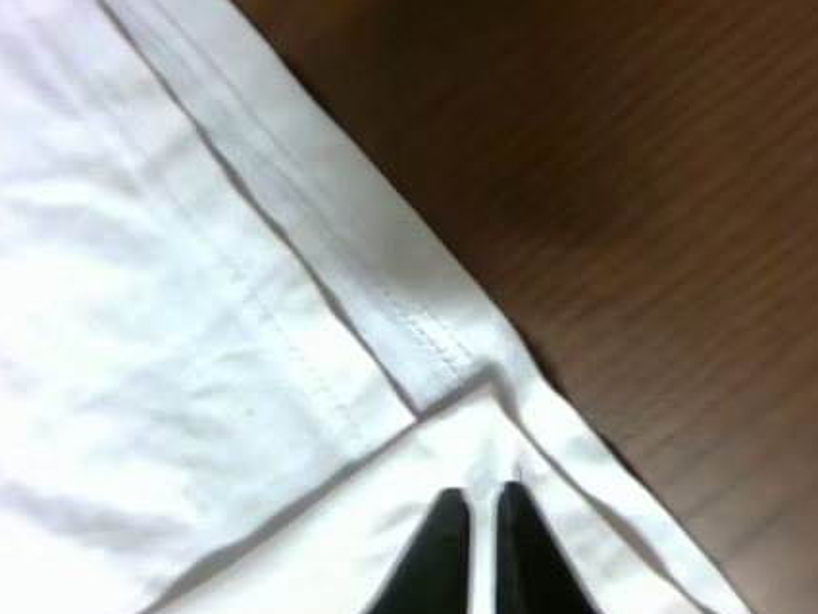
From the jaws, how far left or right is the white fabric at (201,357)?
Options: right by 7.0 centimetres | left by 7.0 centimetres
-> left by 7.0 centimetres
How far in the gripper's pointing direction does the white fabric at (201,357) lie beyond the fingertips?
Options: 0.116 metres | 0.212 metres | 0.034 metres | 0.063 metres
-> 0.063 metres
